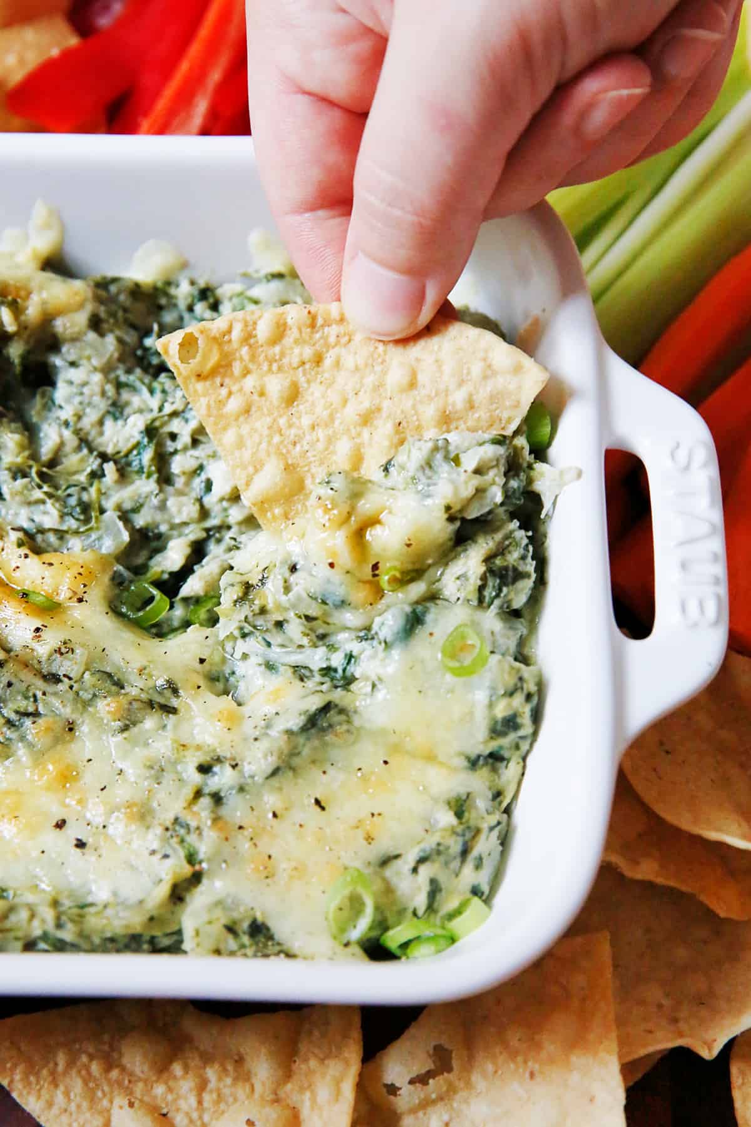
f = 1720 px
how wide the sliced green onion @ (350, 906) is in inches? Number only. 0.3
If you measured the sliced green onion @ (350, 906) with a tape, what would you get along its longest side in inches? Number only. 0.5
